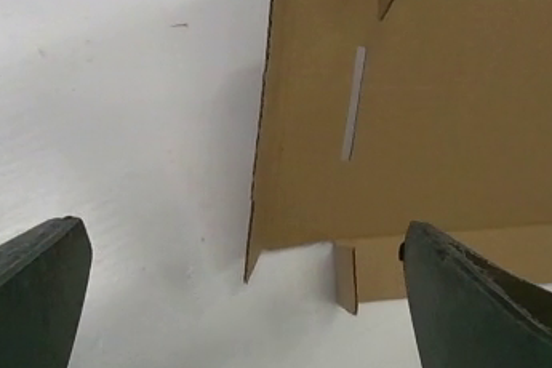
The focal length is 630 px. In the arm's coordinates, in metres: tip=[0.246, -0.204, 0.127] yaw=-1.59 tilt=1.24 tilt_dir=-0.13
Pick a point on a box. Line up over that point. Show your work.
Box: pixel (544, 76)
Spot straight below the gripper: (159, 290)
Gap right in the image ≈ 0.149 m
Gap up in the image ≈ 0.091 m
Image right, in the arm's axes = (cos(yaw), sin(yaw)) = (cos(-1.59), sin(-1.59)) = (-0.019, -1.000)
Image up, in the arm's axes = (-sin(yaw), cos(yaw)) = (1.000, -0.019)
Move = gap right * image right + gap up * image up = 0.149 * (-0.019, -1.000) + 0.091 * (1.000, -0.019) = (0.088, -0.151) m
New position = tip + move = (0.246, -0.204) + (0.088, -0.151) = (0.334, -0.355) m
Distance to move = sqrt(0.088^2 + (-0.151)^2) = 0.175 m
Lined up before moving (within 0.02 m)? 0.175 >= 0.02, so no
